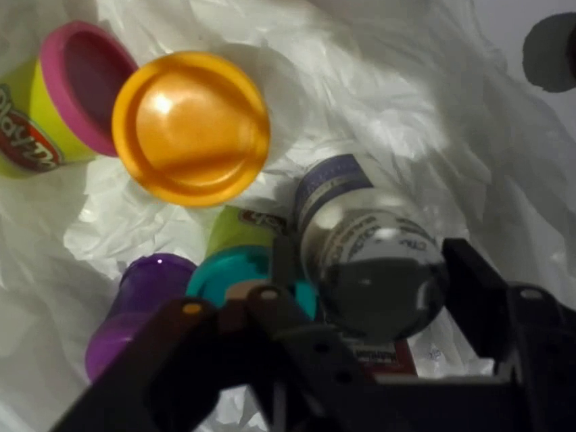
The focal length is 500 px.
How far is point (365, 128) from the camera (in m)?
0.206
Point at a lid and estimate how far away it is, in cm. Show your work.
Location: (191, 131)
Edges: (113, 129), (269, 129)
Apparent size = 269 - 113 = 156 px
True size ≈ 4.9 cm
Distance from the camera = focal length * true size / apparent size = 500 * 4.9 / 156 = 15.7 cm
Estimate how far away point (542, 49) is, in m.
0.201
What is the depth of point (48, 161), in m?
0.182
